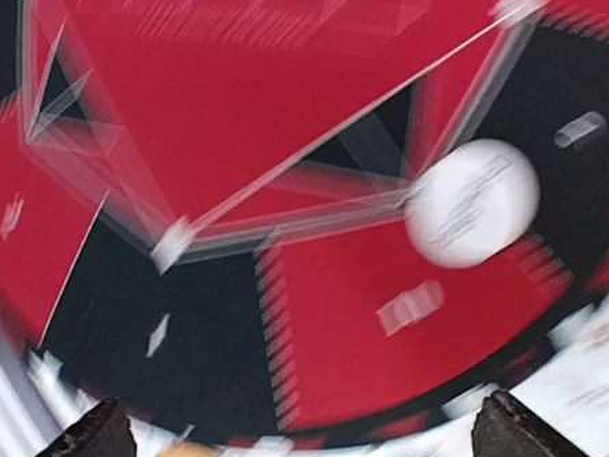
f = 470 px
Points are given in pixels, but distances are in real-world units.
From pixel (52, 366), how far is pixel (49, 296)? 3.9 centimeters
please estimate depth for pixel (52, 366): 22.3 centimeters
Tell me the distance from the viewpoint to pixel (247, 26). 20.5 centimeters
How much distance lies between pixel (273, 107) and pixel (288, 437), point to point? 15.2 centimeters
